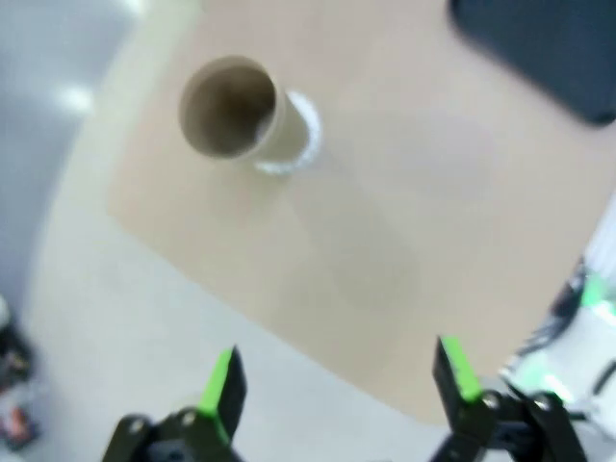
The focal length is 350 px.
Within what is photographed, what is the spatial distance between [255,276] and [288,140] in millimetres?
198

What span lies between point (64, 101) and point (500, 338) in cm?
79.0

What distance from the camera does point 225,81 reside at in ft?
0.907

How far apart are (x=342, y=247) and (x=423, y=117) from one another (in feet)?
0.576

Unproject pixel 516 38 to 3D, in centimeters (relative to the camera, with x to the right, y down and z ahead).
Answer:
(25.2, -23.9, 32.2)

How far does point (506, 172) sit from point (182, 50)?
0.444 metres

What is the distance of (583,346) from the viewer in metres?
0.425

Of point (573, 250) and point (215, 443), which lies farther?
point (573, 250)

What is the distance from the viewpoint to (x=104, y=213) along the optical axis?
0.499 m

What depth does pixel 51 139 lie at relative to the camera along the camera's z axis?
515 millimetres

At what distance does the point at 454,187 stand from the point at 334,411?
34.4cm

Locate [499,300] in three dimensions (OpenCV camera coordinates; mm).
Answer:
(229, 76, 373)

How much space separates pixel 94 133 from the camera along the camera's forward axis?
48.2 centimetres

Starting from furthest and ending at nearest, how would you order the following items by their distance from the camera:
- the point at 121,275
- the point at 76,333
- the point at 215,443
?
the point at 76,333 > the point at 121,275 > the point at 215,443

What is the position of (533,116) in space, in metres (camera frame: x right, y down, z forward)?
(0.266, -0.141, 0.336)

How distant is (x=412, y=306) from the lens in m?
0.394

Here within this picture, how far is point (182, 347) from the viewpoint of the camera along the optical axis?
499 mm

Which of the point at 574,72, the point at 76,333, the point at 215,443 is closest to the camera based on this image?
the point at 215,443

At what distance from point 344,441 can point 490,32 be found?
1.959ft

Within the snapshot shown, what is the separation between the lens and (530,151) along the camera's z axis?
34.2 cm

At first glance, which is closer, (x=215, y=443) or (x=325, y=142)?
(x=215, y=443)

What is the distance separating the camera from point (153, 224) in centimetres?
44.8
